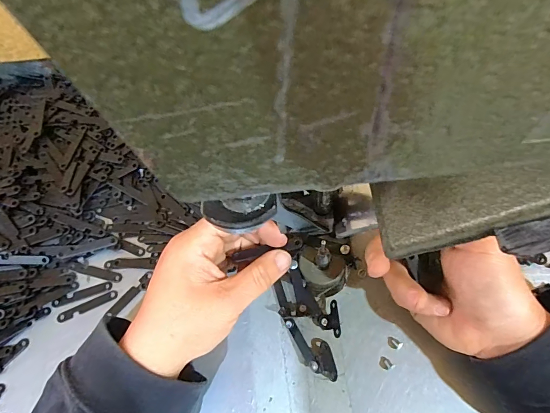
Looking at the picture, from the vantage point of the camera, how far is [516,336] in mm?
202

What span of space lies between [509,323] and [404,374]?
98 millimetres

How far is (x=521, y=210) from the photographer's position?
0.106 meters

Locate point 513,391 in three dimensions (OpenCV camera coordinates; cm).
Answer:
(15.2, 11.7, 21.3)

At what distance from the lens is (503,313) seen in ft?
0.657

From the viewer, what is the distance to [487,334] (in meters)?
0.211

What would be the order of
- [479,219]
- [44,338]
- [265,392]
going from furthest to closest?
[44,338], [265,392], [479,219]

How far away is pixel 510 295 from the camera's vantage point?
0.201m

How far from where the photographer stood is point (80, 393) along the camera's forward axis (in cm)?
22.2

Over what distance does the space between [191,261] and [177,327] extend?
0.129ft

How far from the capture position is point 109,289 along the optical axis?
0.327 meters

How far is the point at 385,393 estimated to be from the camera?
0.265 meters

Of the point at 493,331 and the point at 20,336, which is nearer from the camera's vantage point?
the point at 493,331

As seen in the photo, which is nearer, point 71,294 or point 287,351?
point 287,351

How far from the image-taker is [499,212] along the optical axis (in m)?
0.112

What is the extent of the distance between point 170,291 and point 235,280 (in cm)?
3.9

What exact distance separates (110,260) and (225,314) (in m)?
0.165

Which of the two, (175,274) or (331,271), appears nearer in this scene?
(175,274)

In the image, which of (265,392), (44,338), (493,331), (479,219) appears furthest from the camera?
(44,338)

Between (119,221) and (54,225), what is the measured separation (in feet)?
0.185

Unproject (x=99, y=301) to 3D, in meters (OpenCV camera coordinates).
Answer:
(-0.151, 0.083, 0.323)

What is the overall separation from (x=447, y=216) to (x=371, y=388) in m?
0.194

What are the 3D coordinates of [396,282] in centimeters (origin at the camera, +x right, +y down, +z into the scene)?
(8.1, 5.0, 22.8)
